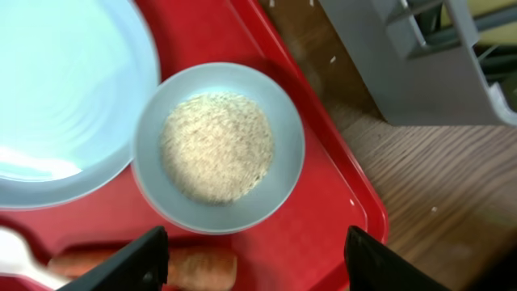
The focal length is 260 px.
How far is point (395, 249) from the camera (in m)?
0.287
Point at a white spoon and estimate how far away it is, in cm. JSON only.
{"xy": [18, 263], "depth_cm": 19.9}
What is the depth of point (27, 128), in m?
0.194
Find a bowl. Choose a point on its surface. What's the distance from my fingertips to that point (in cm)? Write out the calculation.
Where the fingertips would meet: pixel (256, 239), depth ≈ 9.5 cm
Bowl: pixel (214, 77), depth ≈ 19.3 cm
Forward = object depth − fingertip depth = 19.3 − 9.5 = 9.8 cm
Right of the fingertips ≈ -3.2 cm
Down from the fingertips ≈ -8.5 cm
Straight-line distance = √(forward² + right² + down²) = √(9.8² + (-3.2)² + (-8.5)²) = 13.4 cm
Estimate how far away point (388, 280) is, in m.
0.065
